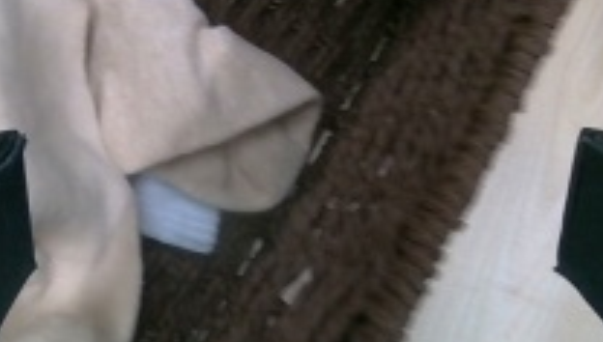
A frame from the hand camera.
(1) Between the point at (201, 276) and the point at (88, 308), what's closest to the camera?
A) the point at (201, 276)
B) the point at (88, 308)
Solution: B) the point at (88, 308)
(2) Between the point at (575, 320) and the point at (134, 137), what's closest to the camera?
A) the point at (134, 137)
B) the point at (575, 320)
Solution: A) the point at (134, 137)
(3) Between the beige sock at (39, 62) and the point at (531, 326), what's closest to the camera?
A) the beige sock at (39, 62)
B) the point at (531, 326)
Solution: A) the beige sock at (39, 62)
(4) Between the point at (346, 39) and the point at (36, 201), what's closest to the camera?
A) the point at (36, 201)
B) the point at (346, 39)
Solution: A) the point at (36, 201)
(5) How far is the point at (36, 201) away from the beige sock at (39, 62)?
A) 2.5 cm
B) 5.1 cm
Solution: B) 5.1 cm
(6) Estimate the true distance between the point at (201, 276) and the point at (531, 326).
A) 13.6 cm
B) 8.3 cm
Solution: A) 13.6 cm
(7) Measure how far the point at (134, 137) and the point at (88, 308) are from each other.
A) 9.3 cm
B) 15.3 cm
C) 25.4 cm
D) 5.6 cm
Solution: D) 5.6 cm
